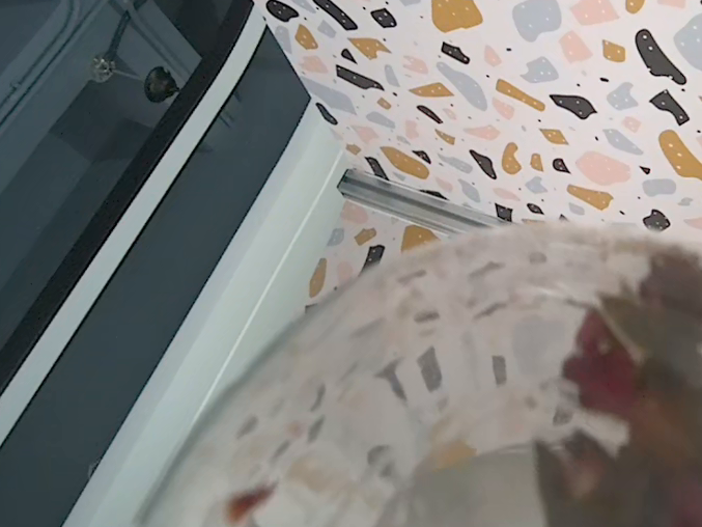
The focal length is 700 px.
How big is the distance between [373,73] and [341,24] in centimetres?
6.5

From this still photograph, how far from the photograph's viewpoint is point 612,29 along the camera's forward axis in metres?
0.469

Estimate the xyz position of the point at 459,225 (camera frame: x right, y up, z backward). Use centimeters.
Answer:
(14.4, 4.6, -90.8)

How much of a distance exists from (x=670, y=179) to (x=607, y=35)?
0.587 feet

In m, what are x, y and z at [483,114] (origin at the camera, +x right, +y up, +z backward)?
(0.131, 0.138, -0.679)

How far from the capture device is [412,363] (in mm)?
88

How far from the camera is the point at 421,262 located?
10.0 centimetres

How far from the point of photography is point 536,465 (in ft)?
0.241

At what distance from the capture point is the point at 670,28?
0.432m

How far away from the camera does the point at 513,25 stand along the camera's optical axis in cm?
53.1

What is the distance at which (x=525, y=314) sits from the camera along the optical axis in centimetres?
8.9

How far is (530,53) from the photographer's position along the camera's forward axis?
0.551 meters

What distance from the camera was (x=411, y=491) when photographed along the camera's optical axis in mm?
76

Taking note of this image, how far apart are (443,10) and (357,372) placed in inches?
20.88

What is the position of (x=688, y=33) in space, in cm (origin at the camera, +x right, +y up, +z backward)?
(22.8, 14.7, -42.7)
